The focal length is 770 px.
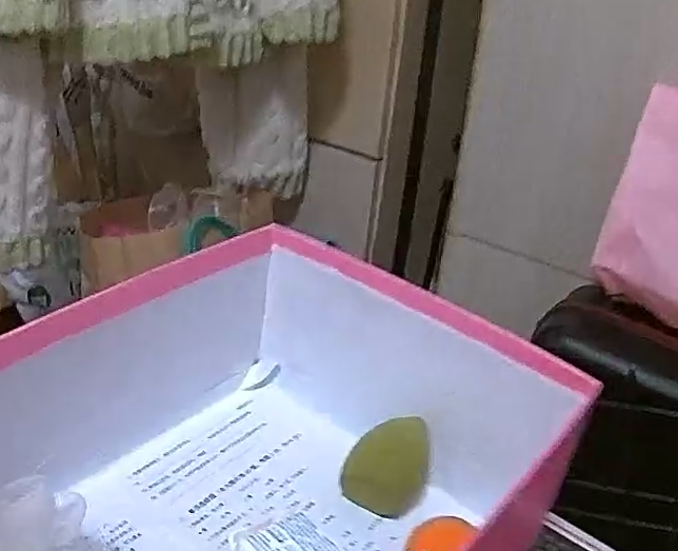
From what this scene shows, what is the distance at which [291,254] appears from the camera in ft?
1.466

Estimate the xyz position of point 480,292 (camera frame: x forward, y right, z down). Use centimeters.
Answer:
(117.9, 21.4, 2.2)

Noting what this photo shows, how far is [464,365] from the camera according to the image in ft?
1.281

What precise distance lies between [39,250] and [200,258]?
29.12 inches

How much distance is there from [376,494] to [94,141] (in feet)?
4.267

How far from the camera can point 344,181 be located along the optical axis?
4.472 feet

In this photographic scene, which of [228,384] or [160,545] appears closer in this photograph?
[160,545]

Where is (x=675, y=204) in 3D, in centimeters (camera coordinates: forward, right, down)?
(88.0, 40.2, -9.5)

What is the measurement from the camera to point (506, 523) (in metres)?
0.291

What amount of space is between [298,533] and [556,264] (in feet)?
2.674

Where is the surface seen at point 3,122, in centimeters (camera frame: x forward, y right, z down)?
(95.6, -43.1, -21.2)

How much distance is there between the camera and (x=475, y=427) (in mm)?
395

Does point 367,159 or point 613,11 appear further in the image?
point 367,159

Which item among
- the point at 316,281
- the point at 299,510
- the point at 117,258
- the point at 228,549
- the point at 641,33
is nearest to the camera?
the point at 228,549

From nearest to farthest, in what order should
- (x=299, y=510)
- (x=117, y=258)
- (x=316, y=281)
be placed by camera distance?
(x=299, y=510) → (x=316, y=281) → (x=117, y=258)

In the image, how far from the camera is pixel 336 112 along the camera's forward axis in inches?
52.13

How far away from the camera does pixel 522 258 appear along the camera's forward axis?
1123 millimetres

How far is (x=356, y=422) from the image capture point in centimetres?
44.6

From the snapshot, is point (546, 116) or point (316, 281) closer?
point (316, 281)

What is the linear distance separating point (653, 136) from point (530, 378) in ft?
2.117

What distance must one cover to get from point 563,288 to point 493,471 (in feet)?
2.482

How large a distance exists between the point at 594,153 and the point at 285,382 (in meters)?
0.702

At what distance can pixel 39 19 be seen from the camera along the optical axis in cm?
85.1
